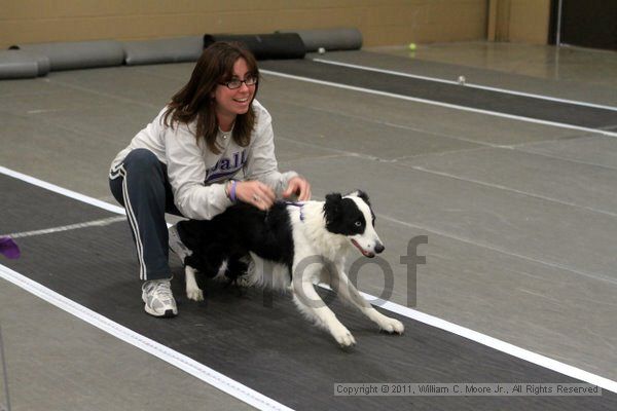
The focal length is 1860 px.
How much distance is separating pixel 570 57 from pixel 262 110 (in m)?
15.9

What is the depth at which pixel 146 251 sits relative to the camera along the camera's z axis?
21.9 ft

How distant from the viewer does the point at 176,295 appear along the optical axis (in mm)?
7053

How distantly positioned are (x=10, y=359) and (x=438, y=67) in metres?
14.9

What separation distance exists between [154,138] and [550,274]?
1847 millimetres

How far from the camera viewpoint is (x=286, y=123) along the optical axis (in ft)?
45.1

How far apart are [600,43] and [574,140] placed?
1096 cm

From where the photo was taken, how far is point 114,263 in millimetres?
7724

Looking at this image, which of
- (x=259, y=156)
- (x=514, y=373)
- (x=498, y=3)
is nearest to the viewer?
(x=514, y=373)

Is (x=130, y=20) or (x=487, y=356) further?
(x=130, y=20)

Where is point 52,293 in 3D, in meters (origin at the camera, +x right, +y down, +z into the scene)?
(-0.96, 0.33, 7.03)

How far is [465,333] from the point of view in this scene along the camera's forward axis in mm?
6447

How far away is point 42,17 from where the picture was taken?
18987 mm

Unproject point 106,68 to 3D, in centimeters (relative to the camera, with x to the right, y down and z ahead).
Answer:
(-201, -137, 1859)

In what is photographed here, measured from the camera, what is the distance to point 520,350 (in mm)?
6181

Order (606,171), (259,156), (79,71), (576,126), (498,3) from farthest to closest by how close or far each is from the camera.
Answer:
(498,3), (79,71), (576,126), (606,171), (259,156)

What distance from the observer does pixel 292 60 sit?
20360mm

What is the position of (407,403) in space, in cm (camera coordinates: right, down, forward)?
(29, 57, 539)

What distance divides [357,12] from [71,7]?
16.7ft

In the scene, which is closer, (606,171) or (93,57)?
(606,171)

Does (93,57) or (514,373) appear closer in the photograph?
(514,373)

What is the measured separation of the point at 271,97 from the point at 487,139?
313cm

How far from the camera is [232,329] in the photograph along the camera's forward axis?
21.1ft
